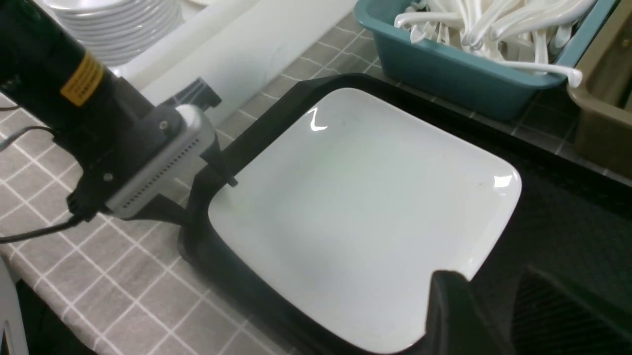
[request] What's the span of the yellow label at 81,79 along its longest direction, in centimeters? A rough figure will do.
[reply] 3 centimeters.
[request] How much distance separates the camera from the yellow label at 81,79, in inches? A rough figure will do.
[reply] 11 inches.
